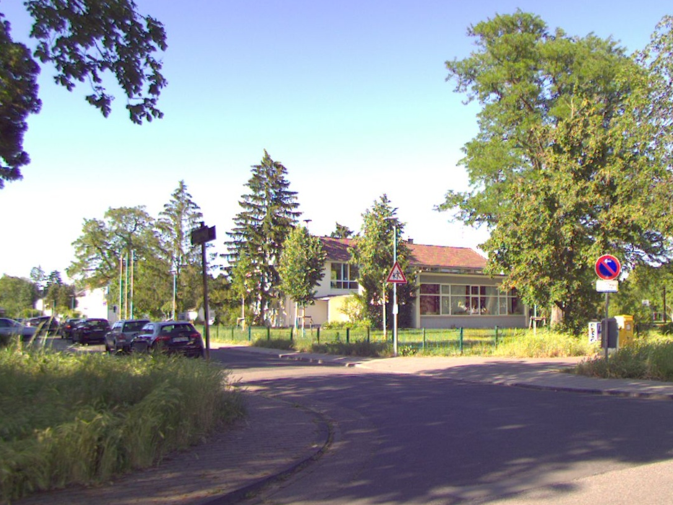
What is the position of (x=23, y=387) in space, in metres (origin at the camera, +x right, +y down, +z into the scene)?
(-4.19, 1.75, 8.42)

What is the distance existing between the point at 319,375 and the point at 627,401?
23.2 ft

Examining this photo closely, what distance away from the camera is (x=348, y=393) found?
37.1 feet

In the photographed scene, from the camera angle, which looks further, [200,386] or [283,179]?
[283,179]

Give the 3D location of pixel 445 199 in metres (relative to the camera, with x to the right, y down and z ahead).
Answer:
(6.99, -3.21, 38.65)

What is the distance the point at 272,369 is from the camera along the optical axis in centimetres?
1602

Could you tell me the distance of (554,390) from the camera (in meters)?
11.3

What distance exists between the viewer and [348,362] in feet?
61.9

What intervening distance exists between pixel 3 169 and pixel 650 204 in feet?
67.1

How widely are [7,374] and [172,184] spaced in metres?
57.1

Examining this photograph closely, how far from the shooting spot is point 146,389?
267 inches

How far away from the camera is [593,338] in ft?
65.1

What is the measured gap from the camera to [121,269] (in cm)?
7156

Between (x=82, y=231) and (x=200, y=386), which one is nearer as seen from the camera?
(x=200, y=386)

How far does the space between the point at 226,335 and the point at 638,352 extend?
24.6 meters

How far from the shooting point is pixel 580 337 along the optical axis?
20192 millimetres

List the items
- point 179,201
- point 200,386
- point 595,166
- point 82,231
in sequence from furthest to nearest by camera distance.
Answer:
point 82,231 → point 179,201 → point 595,166 → point 200,386

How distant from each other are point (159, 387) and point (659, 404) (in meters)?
7.55

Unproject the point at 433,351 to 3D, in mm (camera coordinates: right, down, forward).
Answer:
(3254, 3171, 20137)

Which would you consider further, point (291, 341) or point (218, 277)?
point (218, 277)

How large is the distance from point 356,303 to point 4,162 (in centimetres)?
3373

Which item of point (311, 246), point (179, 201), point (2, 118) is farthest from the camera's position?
point (179, 201)

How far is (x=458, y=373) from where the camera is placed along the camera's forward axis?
15.0 m
